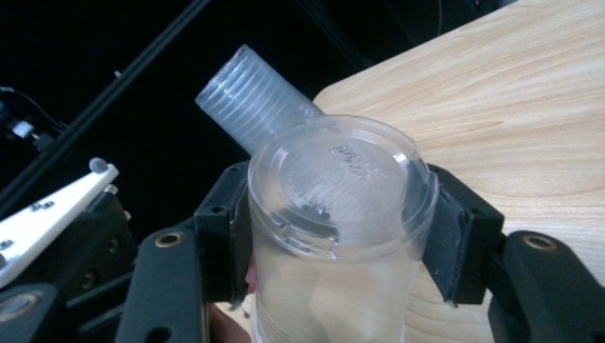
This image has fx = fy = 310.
(1) Say which is nearer to the lens: point (121, 230) or point (268, 97).
Solution: point (121, 230)
(2) distance from camera to point (173, 163)? I need it in m. Number only.
Solution: 1.210
(3) Between point (67, 16) and point (547, 177), what's closest to the camera?
Solution: point (547, 177)
(4) From the camera, how far is point (552, 173)? I need it in m. Number only.
Solution: 0.194
(5) Is the separation between point (602, 100) and the camera under 0.46 meters?
Solution: yes
(6) Could you tell me how far apart point (121, 230) and point (173, 163) really are? I need it in m. Number only.
Solution: 1.135
